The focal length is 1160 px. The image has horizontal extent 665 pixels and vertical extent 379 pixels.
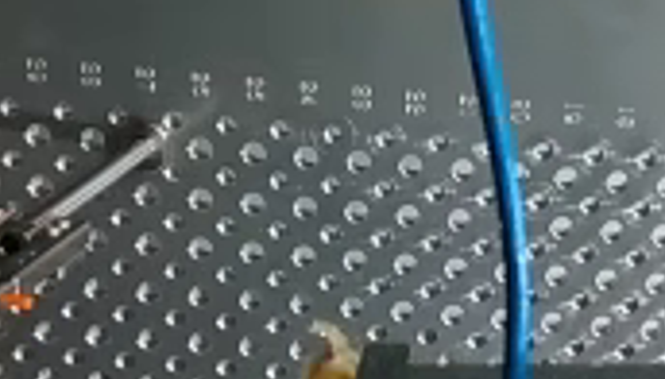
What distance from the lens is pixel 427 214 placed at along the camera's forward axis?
45.1cm

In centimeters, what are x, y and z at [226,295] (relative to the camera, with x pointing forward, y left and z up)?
(47.3, 4.1, -4.2)

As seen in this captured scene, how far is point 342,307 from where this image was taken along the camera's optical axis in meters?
0.467

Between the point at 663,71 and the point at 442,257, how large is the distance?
11.1 cm

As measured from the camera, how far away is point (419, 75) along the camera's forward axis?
0.438 meters

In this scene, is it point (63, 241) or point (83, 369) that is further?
point (83, 369)

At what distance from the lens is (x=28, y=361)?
494mm

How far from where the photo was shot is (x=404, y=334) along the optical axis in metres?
0.466

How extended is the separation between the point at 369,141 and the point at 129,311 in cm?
12.1

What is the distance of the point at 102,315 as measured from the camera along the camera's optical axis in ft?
1.584

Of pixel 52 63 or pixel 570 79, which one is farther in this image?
pixel 52 63

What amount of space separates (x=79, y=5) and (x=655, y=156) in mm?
220

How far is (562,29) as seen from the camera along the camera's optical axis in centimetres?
42.4

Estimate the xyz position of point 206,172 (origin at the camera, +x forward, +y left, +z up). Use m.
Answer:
(0.460, 0.047, 0.006)

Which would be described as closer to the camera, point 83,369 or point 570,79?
point 570,79

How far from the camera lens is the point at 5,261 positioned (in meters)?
0.332

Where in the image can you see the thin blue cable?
(489, 94)

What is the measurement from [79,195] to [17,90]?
0.091m
